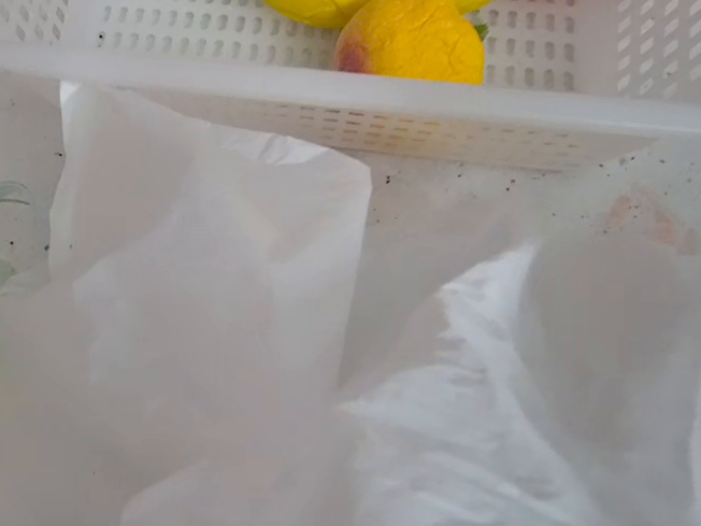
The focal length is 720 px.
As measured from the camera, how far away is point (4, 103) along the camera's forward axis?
1.247 ft

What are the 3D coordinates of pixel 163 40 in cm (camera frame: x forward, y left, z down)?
(39.8, 10.6, -11.6)

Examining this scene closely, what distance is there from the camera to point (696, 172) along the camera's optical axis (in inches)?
16.11

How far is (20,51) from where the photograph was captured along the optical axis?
27.5 cm

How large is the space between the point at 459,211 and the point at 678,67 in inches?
4.19

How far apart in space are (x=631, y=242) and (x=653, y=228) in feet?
0.042

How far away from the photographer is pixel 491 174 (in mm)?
398

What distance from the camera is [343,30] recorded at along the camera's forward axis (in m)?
0.374

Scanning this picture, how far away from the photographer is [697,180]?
0.407m

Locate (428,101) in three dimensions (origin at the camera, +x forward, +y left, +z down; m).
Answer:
(0.285, -0.025, -0.055)

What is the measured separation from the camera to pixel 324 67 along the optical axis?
0.403 metres

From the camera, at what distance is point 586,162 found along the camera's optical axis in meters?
0.380

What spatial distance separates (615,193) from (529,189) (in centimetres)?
4.1

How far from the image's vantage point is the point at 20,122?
1.239ft

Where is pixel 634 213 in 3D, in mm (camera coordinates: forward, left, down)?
(398, -132, -21)
